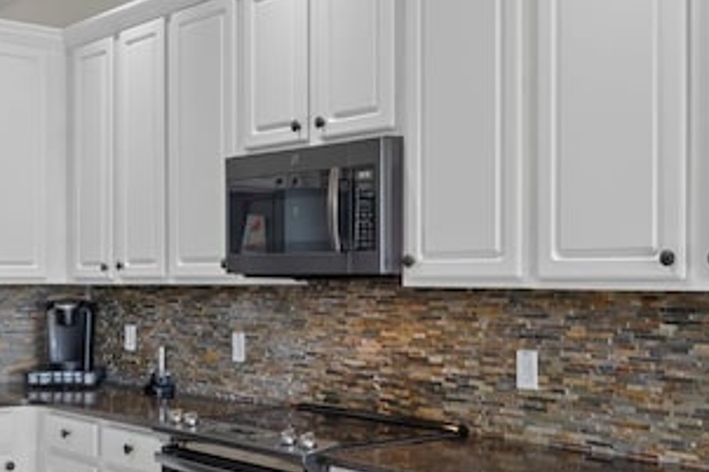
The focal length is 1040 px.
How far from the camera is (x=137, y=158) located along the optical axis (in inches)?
161

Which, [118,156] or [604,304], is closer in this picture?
[604,304]

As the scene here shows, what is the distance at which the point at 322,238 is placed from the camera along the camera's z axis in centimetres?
318

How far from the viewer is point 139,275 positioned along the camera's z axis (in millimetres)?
4058

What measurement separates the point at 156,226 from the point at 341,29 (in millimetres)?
1200

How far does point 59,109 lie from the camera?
4.53 m

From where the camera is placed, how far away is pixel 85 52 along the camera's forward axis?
4.42m

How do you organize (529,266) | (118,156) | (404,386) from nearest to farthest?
(529,266) → (404,386) → (118,156)

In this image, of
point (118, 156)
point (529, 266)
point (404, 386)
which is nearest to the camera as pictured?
point (529, 266)

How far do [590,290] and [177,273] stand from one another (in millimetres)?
1720

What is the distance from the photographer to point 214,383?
13.6 ft

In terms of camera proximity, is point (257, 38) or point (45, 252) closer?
point (257, 38)

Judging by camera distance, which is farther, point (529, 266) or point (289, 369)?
point (289, 369)

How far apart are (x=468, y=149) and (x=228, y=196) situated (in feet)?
3.30

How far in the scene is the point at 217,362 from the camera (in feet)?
13.6

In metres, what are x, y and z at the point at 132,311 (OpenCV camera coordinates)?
(-1.00, 0.34, 4.59)

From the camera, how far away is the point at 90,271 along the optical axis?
4330 millimetres

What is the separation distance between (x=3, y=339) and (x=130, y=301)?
645 mm

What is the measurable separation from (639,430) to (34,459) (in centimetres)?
242

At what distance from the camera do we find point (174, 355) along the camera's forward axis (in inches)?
171

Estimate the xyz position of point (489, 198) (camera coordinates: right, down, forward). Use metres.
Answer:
(0.35, -0.10, 2.82)

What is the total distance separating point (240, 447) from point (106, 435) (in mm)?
887

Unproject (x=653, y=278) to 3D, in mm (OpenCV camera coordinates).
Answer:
(683, 100, 2483)
